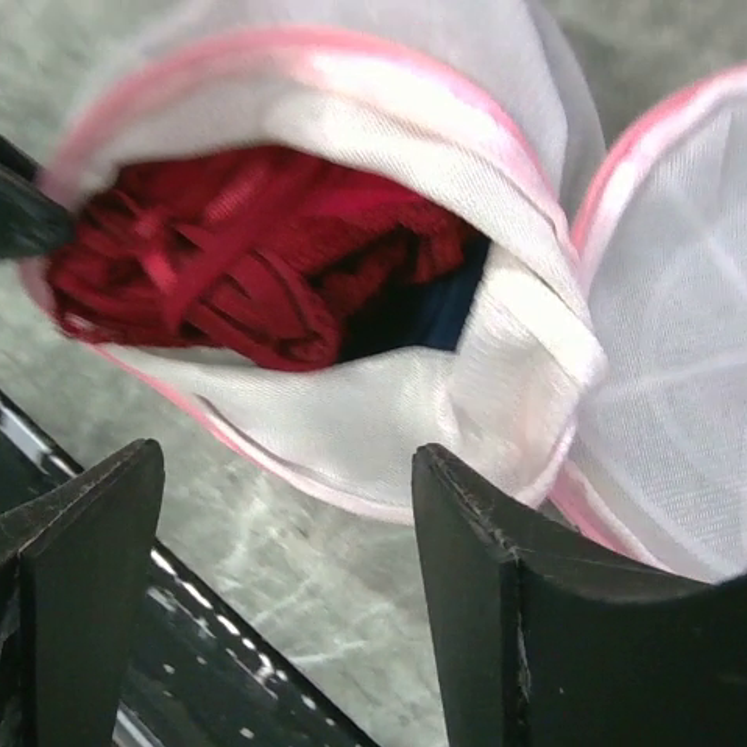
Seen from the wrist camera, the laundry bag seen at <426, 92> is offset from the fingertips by 1.2 inches to the right.
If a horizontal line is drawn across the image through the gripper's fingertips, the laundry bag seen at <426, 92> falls above it.
